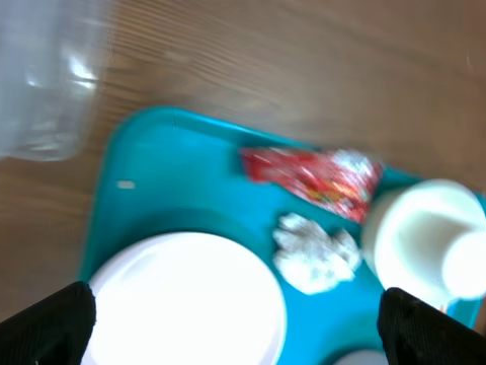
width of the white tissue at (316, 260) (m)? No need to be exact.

0.08 m

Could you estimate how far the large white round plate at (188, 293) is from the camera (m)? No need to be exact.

0.31 m

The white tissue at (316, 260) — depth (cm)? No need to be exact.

31 cm

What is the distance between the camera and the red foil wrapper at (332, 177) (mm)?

300 mm

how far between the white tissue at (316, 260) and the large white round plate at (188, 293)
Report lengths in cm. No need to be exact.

12 cm

